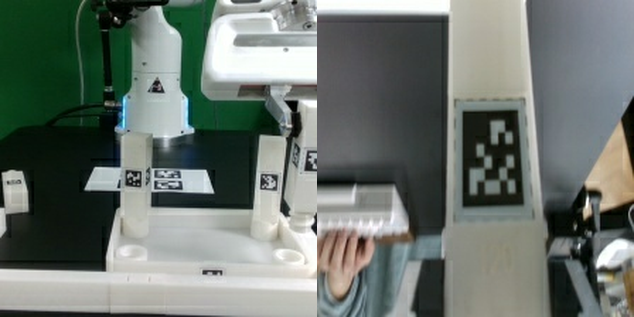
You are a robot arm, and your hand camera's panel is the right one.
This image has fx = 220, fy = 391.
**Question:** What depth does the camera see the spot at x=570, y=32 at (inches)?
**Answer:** 9.6 inches or so.

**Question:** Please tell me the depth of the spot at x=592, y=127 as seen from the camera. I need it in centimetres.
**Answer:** Its depth is about 34.6 centimetres.

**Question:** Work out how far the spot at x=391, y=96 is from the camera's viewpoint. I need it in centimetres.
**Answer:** That's 29.5 centimetres.

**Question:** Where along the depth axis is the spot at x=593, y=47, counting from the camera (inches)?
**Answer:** It's 10.1 inches away.

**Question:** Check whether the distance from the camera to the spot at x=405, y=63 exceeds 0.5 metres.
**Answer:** No.

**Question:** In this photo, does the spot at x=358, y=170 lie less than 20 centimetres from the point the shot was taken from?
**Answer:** No.

